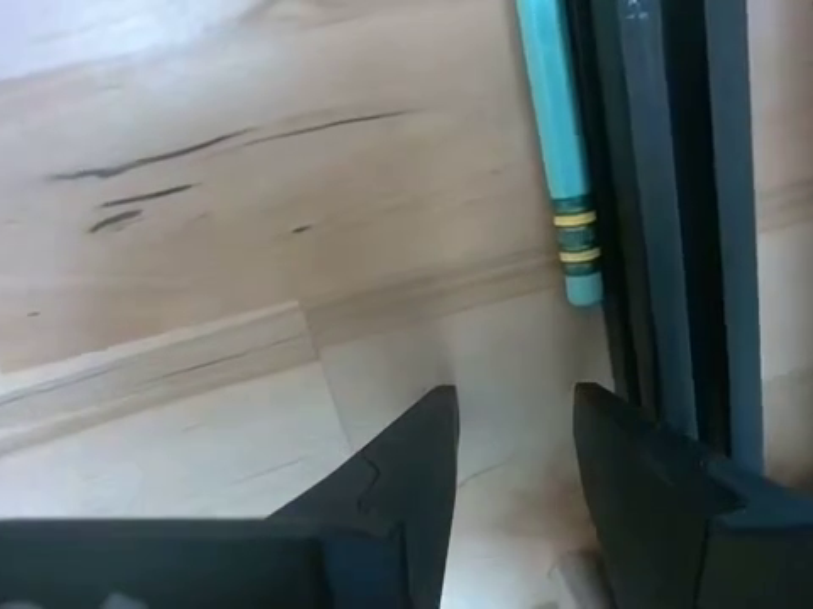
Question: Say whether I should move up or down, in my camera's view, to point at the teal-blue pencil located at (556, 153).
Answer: up

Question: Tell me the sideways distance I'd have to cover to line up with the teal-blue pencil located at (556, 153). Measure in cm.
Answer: 0.5 cm to the right

